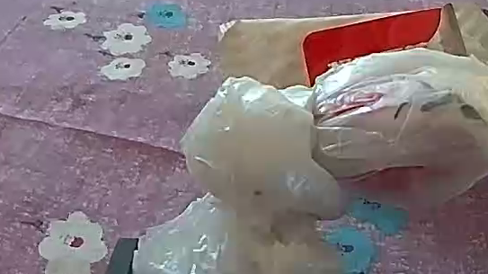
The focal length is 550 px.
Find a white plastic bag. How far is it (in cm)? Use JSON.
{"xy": [409, 124], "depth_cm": 9.3}
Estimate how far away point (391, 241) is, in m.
0.174
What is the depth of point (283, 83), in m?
0.208
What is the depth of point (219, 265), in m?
0.090
